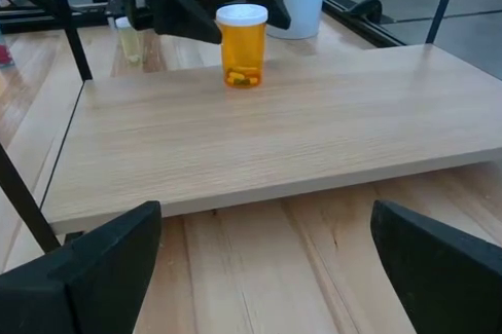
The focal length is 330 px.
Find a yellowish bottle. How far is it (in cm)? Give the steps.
Position in the image: (241, 17)
Opposite edges: (241, 4), (241, 87)
Apparent size = 87 - 4 = 83 px
Physical size ≈ 7.9 cm
Distance = focal length * physical size / apparent size = 330 * 7.9 / 83 = 31.4 cm
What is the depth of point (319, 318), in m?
0.204
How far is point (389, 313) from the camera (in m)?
0.207
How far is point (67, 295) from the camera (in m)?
0.058
